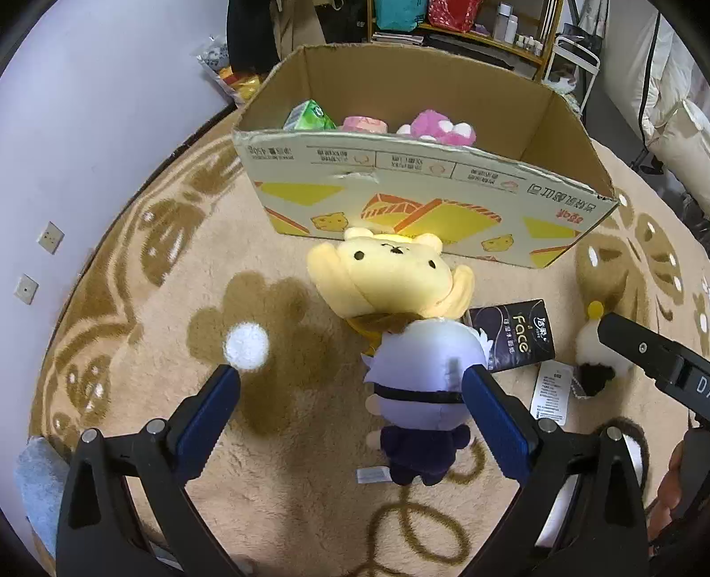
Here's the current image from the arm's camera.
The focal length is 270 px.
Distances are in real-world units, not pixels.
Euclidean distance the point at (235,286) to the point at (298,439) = 127 millimeters
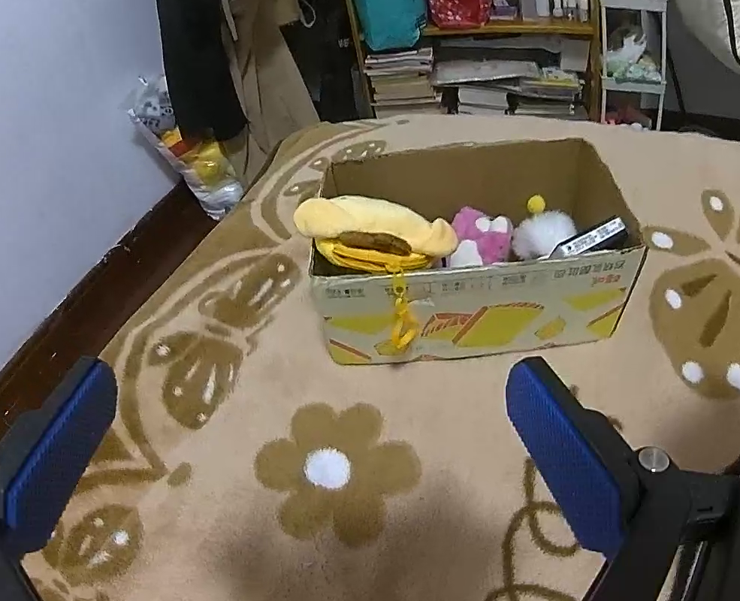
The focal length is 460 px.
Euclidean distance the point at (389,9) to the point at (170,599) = 1252 millimeters
